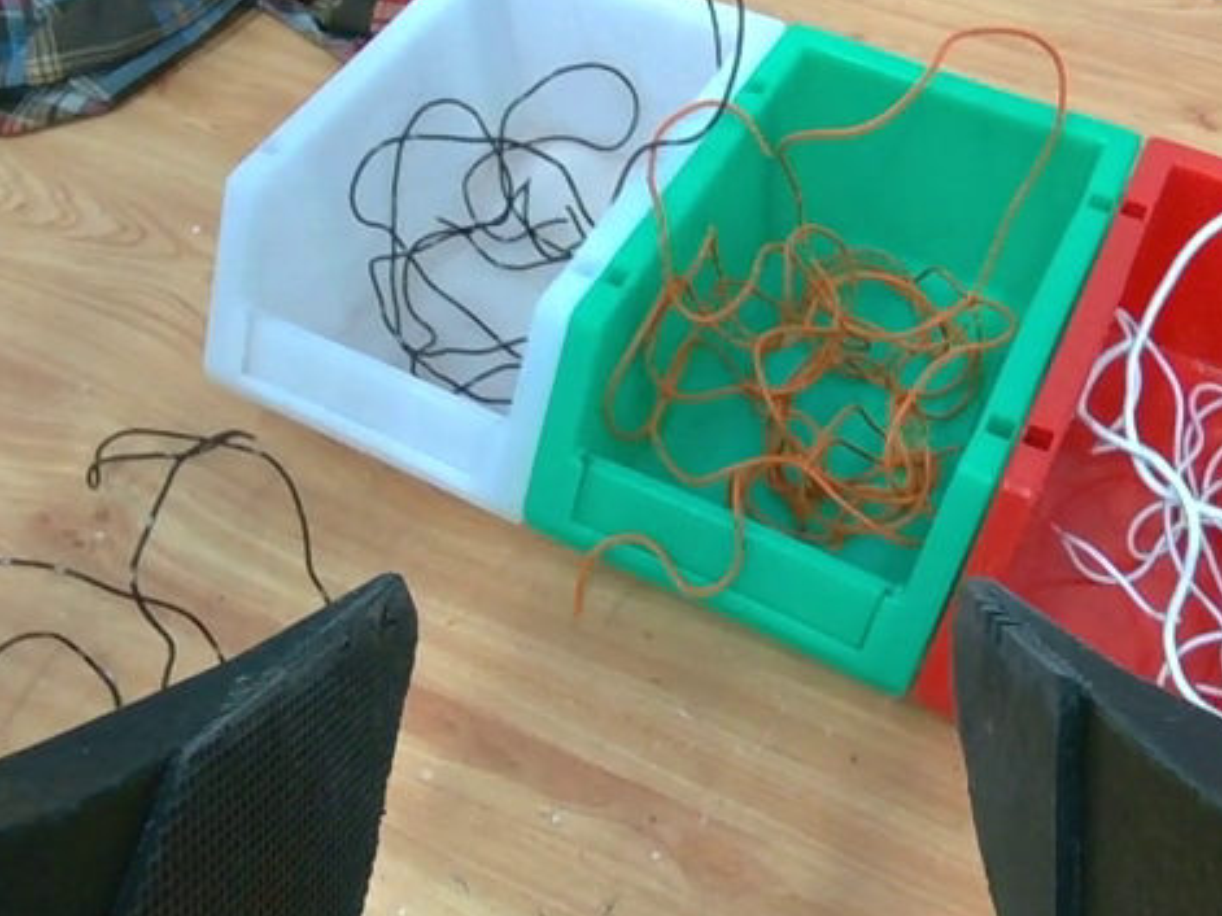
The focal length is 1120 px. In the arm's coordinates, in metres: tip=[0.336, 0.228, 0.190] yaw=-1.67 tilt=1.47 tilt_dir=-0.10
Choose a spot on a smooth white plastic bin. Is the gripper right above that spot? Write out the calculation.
Smooth white plastic bin: pixel (530, 11)
Going straight down, the gripper lands at: (709, 914)
Gap right in the picture: about -0.066 m
Gap up in the picture: about 0.296 m
Picture right, in the arm's axes = (cos(yaw), sin(yaw)) = (cos(-1.67), sin(-1.67)) = (-0.099, -0.995)
Picture up, in the arm's axes = (-sin(yaw), cos(yaw)) = (0.995, -0.099)
Move = gap right * picture right + gap up * picture up = -0.066 * (-0.099, -0.995) + 0.296 * (0.995, -0.099) = (0.301, 0.036) m
Target = tip + move = (0.336, 0.228) + (0.301, 0.036) = (0.637, 0.264) m
Length of the move = sqrt(0.301^2 + 0.036^2) = 0.303 m
Lined up (within 0.02 m)? 0.303 >= 0.02, so no
